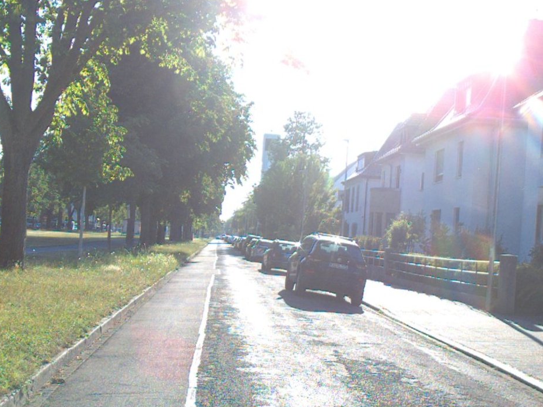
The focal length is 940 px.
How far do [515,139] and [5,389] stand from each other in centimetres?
3921

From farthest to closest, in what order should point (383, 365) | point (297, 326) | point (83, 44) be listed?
point (83, 44), point (297, 326), point (383, 365)

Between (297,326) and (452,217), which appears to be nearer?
(297,326)

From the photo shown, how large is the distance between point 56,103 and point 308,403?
15.4 meters

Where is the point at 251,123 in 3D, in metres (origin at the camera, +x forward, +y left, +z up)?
(72.97, 1.56, 5.86)

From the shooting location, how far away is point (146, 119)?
49.9 meters

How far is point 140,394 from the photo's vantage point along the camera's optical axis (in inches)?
376

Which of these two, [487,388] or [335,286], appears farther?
[335,286]

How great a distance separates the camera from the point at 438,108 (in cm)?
6625

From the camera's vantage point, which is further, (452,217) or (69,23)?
(452,217)

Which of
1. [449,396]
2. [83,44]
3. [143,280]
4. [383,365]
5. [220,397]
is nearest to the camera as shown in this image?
[220,397]

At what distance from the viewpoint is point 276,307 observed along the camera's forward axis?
71.4 feet

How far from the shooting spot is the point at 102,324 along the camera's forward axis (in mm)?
15239

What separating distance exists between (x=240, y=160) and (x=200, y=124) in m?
17.2

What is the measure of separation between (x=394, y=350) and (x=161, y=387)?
5244mm

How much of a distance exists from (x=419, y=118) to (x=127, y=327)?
52.9m

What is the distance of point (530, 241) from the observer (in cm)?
3651

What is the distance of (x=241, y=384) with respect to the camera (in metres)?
10.2

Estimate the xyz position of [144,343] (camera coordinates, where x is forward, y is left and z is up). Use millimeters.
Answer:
(13891, 1879, -1983)

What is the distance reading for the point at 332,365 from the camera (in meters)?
12.0

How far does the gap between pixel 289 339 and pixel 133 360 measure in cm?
357

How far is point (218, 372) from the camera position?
1102 centimetres

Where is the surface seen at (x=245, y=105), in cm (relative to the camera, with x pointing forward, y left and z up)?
(7289, 206, 722)
